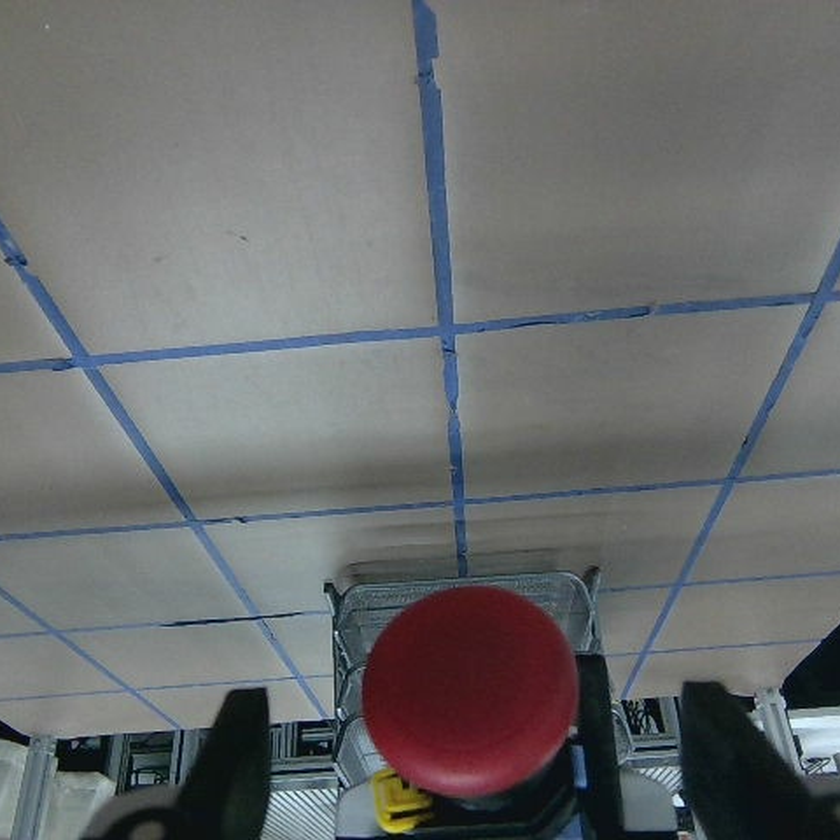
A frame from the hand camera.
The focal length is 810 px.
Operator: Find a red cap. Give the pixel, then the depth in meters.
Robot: x=469, y=679, 0.14 metres
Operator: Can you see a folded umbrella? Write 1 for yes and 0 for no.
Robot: 0
